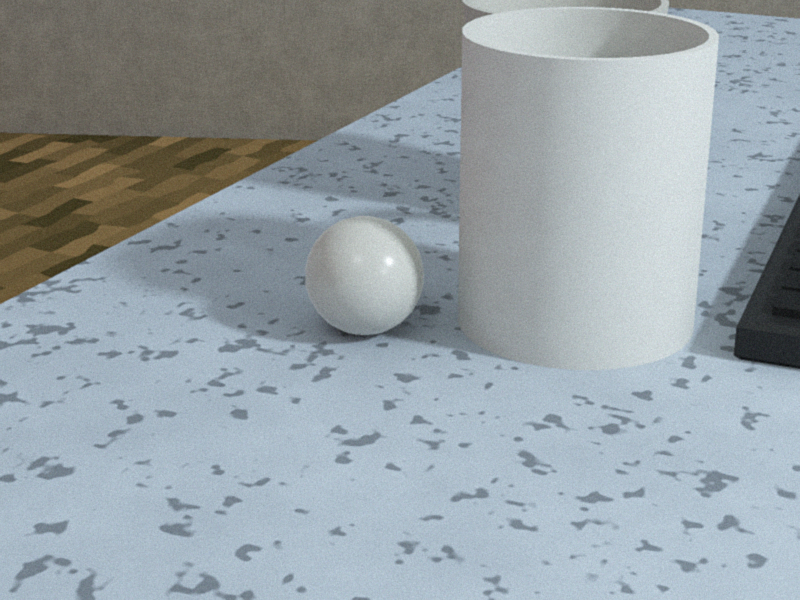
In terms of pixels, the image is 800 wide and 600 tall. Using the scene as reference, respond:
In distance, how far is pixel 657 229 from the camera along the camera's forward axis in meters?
0.436

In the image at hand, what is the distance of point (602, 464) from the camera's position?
0.393 m

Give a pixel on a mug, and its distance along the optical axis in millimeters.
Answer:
(583, 183), 425 millimeters

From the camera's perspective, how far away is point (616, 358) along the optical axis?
44.8 centimetres

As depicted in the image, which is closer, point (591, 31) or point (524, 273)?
point (524, 273)

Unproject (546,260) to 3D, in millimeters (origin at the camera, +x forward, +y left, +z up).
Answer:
(437, -46, 12)

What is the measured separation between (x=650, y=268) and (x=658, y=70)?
2.49 inches

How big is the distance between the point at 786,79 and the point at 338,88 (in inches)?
107.92

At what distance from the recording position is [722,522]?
14.34 inches

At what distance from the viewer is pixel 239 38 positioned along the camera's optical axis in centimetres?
346.6

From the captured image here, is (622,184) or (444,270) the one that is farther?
(444,270)

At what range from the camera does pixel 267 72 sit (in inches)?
137.49

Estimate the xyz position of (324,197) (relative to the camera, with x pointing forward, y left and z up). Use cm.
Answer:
(61.0, 3.3, 4.5)

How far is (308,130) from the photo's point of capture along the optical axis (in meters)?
3.540

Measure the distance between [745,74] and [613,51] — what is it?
35.7cm

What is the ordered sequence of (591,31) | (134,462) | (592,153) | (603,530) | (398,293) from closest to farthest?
1. (603,530)
2. (134,462)
3. (592,153)
4. (398,293)
5. (591,31)

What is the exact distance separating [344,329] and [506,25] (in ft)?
0.383

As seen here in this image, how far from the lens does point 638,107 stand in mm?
417
